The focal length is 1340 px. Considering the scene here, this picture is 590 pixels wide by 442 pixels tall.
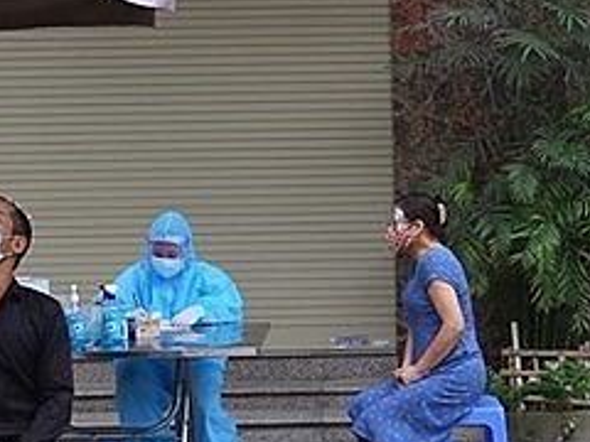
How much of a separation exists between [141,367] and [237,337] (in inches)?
27.6

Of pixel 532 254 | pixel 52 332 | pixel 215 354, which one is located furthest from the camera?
pixel 532 254

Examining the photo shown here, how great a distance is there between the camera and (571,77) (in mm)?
7367

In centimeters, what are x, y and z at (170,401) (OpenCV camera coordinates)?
(-57, 83, 613)

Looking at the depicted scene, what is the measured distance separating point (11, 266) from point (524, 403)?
154 inches

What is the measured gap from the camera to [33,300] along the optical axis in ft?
14.0

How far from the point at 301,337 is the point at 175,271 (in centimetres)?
213

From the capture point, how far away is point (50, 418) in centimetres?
410

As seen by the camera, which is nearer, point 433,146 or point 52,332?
point 52,332

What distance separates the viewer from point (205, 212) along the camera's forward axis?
7.99 metres

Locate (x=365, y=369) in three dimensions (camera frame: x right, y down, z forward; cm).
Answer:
(42, 88, 796)

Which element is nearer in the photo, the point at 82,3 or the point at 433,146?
the point at 82,3

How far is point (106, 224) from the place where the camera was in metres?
8.01

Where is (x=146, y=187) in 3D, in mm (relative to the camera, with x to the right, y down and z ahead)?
(-884, -196, 8004)

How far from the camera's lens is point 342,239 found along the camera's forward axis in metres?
8.00

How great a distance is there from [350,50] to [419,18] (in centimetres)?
44

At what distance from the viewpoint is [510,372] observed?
7396 mm

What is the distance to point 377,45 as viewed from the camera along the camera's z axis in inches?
313

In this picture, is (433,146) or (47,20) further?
(433,146)

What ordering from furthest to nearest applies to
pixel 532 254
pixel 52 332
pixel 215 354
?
pixel 532 254 > pixel 215 354 > pixel 52 332

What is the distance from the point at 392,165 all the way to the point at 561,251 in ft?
4.19

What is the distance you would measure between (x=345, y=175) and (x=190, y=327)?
249 cm

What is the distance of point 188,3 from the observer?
26.2 feet
